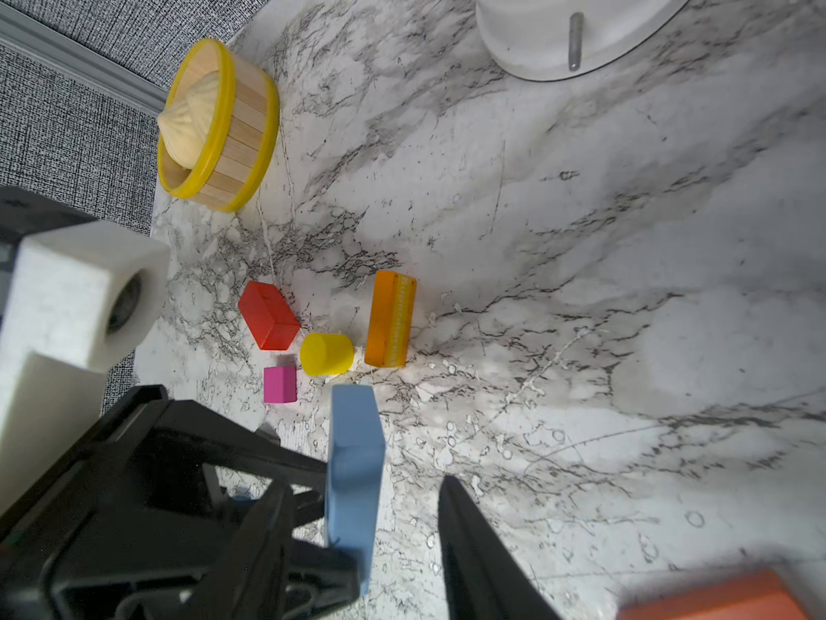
The gripper is, relative to the yellow cylinder at (326, 350) in this image, on the right.
The sideways direction that takes the gripper toward the pink cube at (282, 375) is left.
